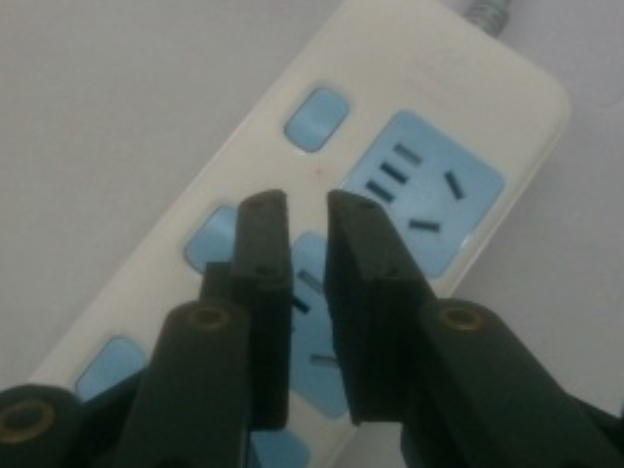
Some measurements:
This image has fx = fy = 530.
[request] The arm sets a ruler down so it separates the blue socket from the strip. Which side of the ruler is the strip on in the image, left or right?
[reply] right
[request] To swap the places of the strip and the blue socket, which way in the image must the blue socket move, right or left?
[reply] right
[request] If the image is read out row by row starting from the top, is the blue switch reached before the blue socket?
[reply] yes
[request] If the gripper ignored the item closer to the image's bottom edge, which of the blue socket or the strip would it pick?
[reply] the strip
